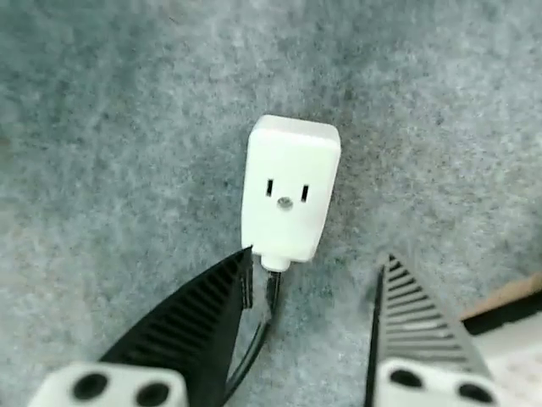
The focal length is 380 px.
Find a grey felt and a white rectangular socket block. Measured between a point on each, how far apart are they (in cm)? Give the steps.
Grey felt: pixel (132, 99), depth ≈ 14.2 cm
White rectangular socket block: pixel (292, 154), depth ≈ 11.6 cm
Offset across the image ≈ 6.2 cm
Depth offset = 14.2 - 11.6 = 2.6 cm
Distance = √(offset across the image² + depth offset²) = √(6.2² + 2.6²) = 6.7 cm
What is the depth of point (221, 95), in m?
0.138
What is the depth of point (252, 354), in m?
0.174
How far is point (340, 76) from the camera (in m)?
0.132
